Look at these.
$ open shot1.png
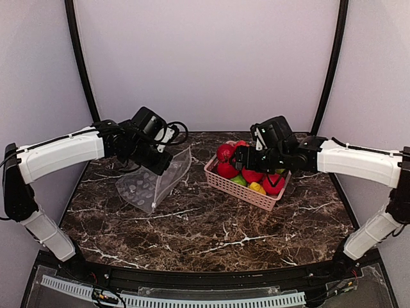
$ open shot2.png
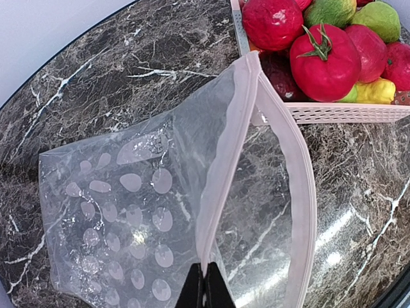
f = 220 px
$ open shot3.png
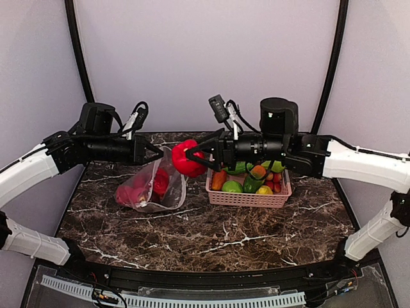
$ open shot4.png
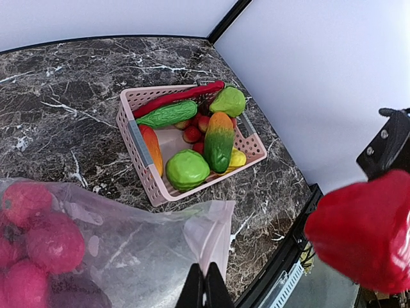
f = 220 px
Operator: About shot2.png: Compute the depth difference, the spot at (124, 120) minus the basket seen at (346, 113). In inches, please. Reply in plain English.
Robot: Along the optical axis, the spot at (124, 120) is offset behind the basket seen at (346, 113) by 2.8 in.
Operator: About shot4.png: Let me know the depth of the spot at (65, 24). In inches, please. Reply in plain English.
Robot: The spot at (65, 24) has a depth from the camera of 15.8 in.
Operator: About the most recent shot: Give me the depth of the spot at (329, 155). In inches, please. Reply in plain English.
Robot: Looking through the camera, the spot at (329, 155) is about 27.0 in away.
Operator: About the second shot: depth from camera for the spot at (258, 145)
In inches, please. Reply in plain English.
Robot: The spot at (258, 145) appears at a camera distance of 11.2 in.
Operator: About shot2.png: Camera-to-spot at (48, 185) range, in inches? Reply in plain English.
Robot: The picture puts the spot at (48, 185) at a depth of 11.5 in.
